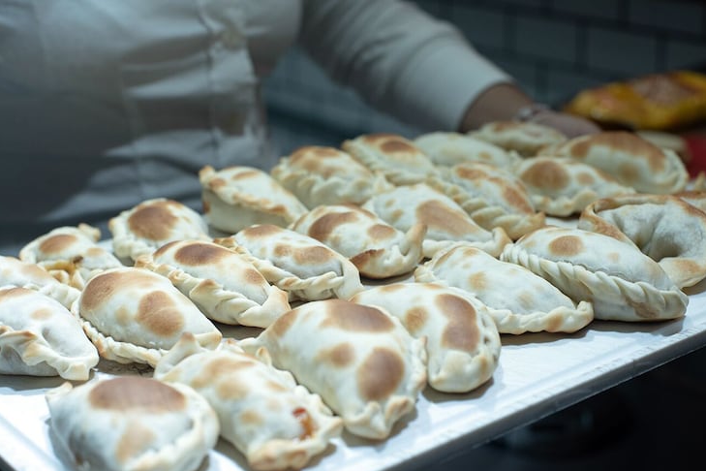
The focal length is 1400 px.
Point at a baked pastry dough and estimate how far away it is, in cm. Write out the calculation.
Position in the image: (599, 273)
Edges: (508, 244), (685, 308)
Size in the image = √((685 − 508)² + (308 − 244)²) = 188 px
Physical size ≈ 12.5 cm
Distance = focal length × physical size ÷ size in the image = 1400 × 12.5 ÷ 188 = 93.1 cm
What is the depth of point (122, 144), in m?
1.314
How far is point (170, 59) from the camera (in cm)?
129.5
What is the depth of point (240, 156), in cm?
138.7
